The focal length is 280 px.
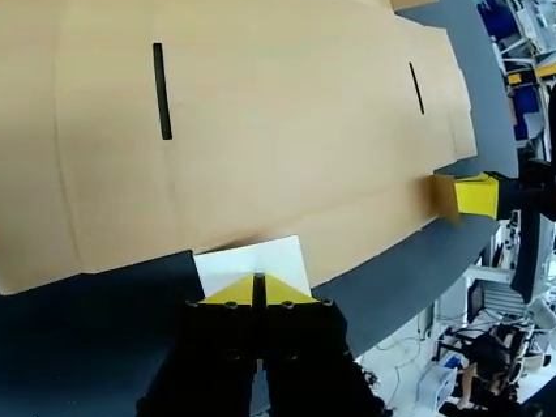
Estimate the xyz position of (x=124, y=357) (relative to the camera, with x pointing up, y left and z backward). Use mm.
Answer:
(-69, 66, -97)

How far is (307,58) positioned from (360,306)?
15.1 centimetres

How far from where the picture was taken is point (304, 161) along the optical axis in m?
0.13

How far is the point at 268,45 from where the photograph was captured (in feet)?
0.40

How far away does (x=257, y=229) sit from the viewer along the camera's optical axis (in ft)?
0.41

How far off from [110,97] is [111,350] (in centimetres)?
10.9

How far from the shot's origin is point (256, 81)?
0.12 metres

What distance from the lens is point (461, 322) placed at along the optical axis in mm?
1368

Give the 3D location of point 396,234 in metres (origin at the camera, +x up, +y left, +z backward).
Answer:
(-0.019, -0.078, -0.171)

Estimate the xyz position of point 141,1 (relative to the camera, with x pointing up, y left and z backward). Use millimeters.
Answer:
(93, 62, -88)

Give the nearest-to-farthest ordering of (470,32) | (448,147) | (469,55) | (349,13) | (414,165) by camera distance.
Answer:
1. (349,13)
2. (414,165)
3. (448,147)
4. (469,55)
5. (470,32)

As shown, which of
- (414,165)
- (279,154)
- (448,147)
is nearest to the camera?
(279,154)

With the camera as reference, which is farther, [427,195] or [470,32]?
[470,32]

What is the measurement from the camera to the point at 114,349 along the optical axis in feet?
0.31

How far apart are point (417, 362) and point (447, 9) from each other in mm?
2155

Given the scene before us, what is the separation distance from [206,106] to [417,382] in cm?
246.8

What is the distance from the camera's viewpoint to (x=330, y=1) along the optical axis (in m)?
0.14

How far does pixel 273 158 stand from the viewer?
12.6 centimetres

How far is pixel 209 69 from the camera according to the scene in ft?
0.35

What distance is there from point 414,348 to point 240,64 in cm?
206.3

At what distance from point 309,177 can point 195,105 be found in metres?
0.07

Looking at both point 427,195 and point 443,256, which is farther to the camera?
point 443,256

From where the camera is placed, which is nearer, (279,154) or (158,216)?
(158,216)
